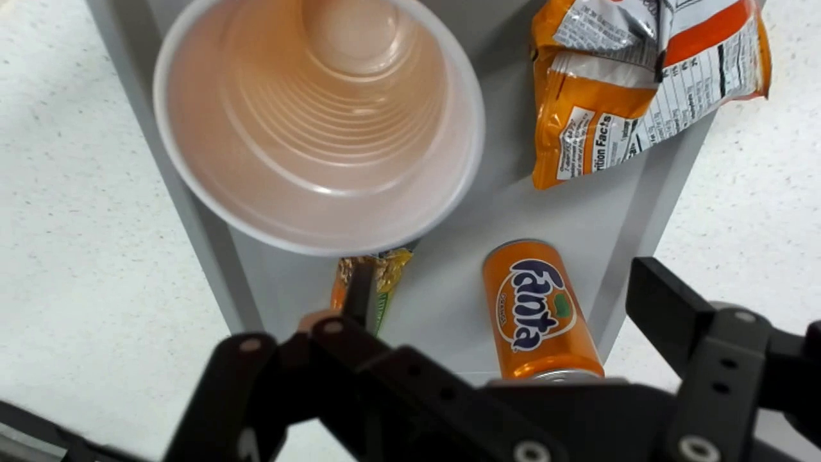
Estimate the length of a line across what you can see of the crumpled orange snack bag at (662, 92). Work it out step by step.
Actual size ≈ 10.8 cm
Edge pixels: (534, 95), (768, 91)
Apparent size = sqrt((768 - 534)^2 + (95 - 91)^2) = 234 px
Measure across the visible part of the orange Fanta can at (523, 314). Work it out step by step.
Actual size ≈ 5.3 cm
Edge pixels: (491, 322), (578, 303)
Apparent size = sqrt((578 - 491)^2 + (322 - 303)^2) = 89 px
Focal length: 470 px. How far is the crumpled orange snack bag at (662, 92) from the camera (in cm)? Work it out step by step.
Depth = focal length * actual size / apparent size = 470 * 10.8 / 234 = 21.7 cm
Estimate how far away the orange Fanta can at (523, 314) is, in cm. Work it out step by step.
Depth = focal length * actual size / apparent size = 470 * 5.3 / 89 = 28.0 cm
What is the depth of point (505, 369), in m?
0.272
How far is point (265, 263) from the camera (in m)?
0.337
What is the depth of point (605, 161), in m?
0.222
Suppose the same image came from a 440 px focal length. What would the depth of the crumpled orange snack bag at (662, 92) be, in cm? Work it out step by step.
Depth = focal length * actual size / apparent size = 440 * 10.8 / 234 = 20.3 cm
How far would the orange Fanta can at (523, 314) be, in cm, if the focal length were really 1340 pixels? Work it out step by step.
Depth = focal length * actual size / apparent size = 1340 * 5.3 / 89 = 79.8 cm
